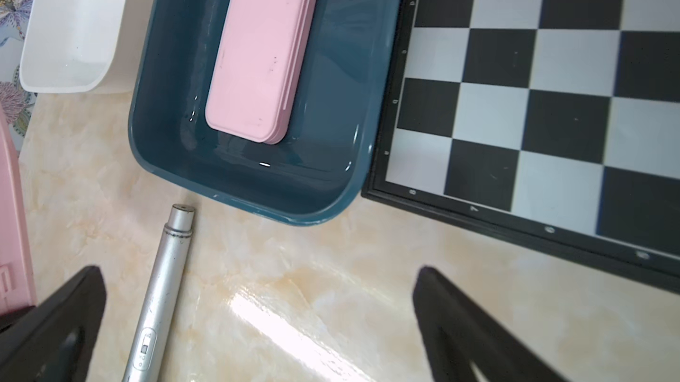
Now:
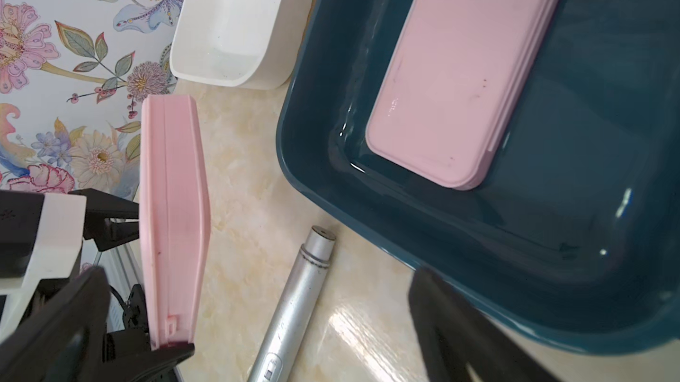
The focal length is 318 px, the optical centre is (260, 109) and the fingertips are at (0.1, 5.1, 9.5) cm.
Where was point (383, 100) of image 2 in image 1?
[214, 84]
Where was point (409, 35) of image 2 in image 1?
[228, 29]
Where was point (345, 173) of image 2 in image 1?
[195, 151]
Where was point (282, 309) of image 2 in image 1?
[153, 285]
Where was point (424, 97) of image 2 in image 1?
[239, 76]
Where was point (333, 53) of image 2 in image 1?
[173, 49]
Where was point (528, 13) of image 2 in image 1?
[295, 7]
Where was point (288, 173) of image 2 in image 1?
[139, 157]
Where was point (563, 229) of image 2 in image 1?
[334, 156]
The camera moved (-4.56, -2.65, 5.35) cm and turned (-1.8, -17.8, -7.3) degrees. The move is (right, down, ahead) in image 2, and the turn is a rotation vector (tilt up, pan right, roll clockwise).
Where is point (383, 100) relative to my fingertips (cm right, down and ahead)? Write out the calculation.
Match in image 1: (214, 84)
Lens distortion: small
With the camera's turn undone = (214, 84) rotated by (1.8, 17.8, 7.3) degrees = (318, 74)
Parallax in x = 318 - 383 = -65 px
Pixels from centre = 318 - 260 = 58 px
Depth = (focal length * move right - pixels from centre * move ahead) / parallax = (318 * (-4.56) - 58 * 5.35) / (-65) = (-1450.08 - 310.3) / (-65) = -1760.38 / (-65) = 27.1 cm
Right of the camera = (x - centre x) * depth / focal length = (383 - 260) * 27.1 / 318 = 10.5 cm
Down from the camera = (y - centre y) * depth / focal length = (100 - 109) * 27.1 / 318 = -0.8 cm
Offset = (right, down, depth) - fingertips = (10.5, -0.8, 27.1) - (0.1, 5.1, 9.5) = (10.4, -5.9, 17.6) cm
Between the fingers? no
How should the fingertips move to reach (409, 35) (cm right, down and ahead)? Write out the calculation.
Match in image 1: (228, 29)
Lens distortion: small
With the camera's turn undone = (228, 29) rotated by (1.8, 17.8, 7.3) degrees = (339, 19)
Parallax in x = 339 - 409 = -70 px
Pixels from centre = 339 - 260 = 79 px
Depth = (focal length * move right - pixels from centre * move ahead) / parallax = (318 * (-4.56) - 79 * 5.35) / (-70) = (-1450.08 - 422.65) / (-70) = -1872.73 / (-70) = 26.8 cm
Right of the camera ≈ 12.6 cm
Down from the camera ≈ -5.8 cm
Offset = (right, down, depth) - fingertips = (12.6, -5.8, 26.8) - (0.1, 5.1, 9.5) = (12.5, -10.9, 17.3) cm
Between the fingers? no
